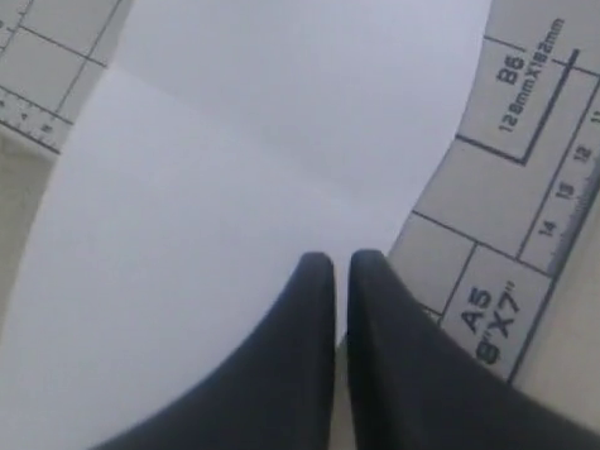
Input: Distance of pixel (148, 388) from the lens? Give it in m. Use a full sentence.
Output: In camera coordinates, pixel (148, 388) has a depth of 0.167 meters.
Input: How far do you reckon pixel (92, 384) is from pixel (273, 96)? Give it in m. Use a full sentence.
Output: The actual distance between pixel (92, 384) and pixel (273, 96) is close to 0.094 meters.
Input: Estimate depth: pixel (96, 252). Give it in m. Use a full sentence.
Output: From the viewpoint of this photo, pixel (96, 252) is 0.181 meters away.
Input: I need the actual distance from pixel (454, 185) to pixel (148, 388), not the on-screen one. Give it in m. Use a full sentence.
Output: Between pixel (454, 185) and pixel (148, 388), the distance is 0.096 meters.
